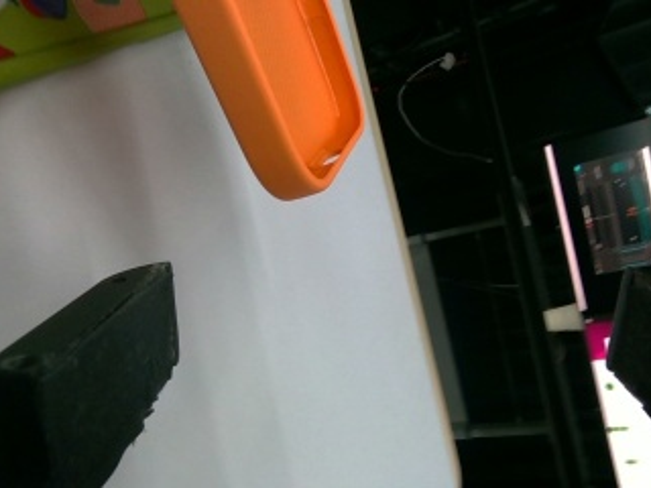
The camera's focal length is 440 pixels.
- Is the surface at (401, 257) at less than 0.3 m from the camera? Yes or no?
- no
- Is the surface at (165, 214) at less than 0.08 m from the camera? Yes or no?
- no
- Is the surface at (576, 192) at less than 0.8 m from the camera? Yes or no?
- no
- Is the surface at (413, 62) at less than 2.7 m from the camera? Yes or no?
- yes
